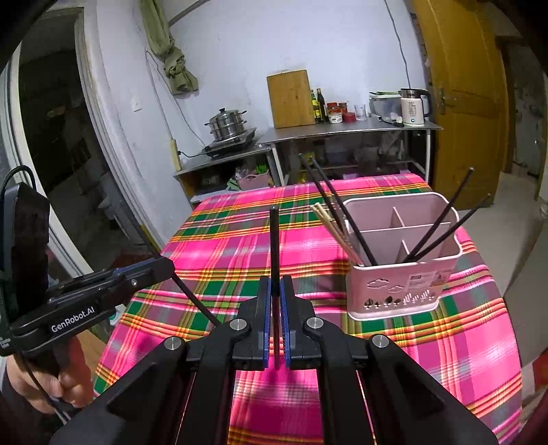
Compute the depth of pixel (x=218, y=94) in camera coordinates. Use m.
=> 1.425
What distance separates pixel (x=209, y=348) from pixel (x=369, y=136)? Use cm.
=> 166.2
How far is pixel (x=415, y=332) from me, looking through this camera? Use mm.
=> 216
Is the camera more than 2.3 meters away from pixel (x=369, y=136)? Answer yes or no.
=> No
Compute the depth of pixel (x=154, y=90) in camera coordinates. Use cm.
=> 108.6
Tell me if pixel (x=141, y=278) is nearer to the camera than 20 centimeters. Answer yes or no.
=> Yes
